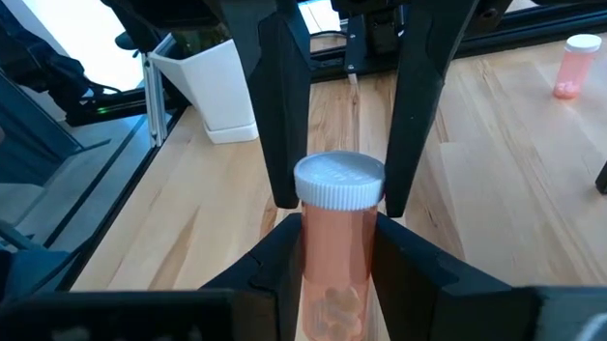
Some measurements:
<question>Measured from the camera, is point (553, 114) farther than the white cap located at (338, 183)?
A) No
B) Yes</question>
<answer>B)</answer>
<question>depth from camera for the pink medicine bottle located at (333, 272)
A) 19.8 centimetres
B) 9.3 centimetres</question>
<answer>B)</answer>
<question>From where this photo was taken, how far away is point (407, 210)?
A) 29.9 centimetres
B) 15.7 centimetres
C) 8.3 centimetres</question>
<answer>A)</answer>
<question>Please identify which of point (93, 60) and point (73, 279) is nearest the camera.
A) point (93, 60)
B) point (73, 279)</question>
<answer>B)</answer>
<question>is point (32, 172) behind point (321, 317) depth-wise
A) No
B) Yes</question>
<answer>B)</answer>
